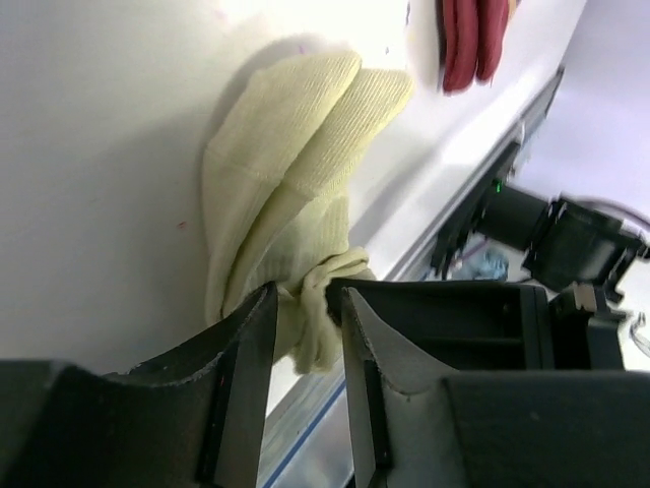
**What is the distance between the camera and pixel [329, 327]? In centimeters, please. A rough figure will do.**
17 centimeters

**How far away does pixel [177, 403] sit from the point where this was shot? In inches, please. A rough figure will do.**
2 inches

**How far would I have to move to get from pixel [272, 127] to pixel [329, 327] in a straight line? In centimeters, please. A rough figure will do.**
9 centimeters

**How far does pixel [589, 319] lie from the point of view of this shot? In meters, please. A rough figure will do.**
0.13 meters

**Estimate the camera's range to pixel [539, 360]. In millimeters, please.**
134 millimeters

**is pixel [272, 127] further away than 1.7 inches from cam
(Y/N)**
Y

